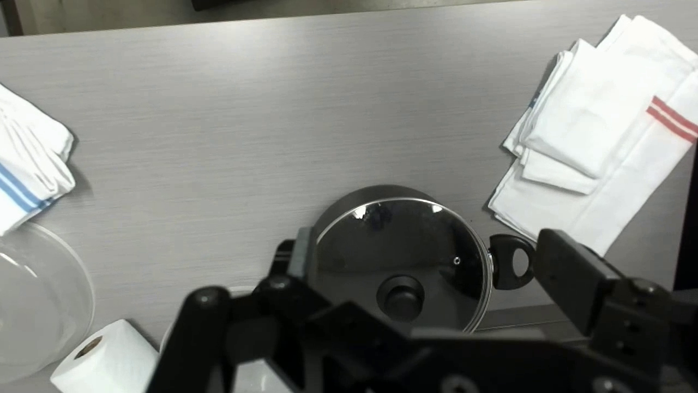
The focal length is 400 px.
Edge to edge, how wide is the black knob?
0.058 m
